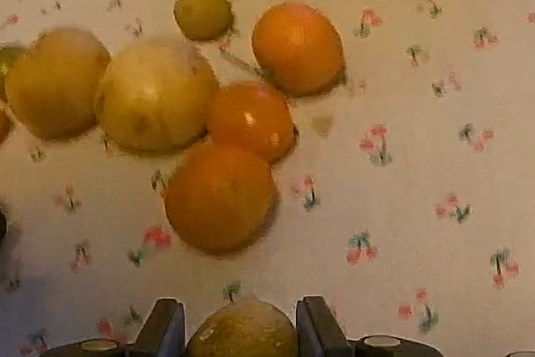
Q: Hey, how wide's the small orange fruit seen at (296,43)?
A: 40 millimeters or so.
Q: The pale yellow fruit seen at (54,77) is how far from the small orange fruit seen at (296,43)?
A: My estimate is 103 millimeters.
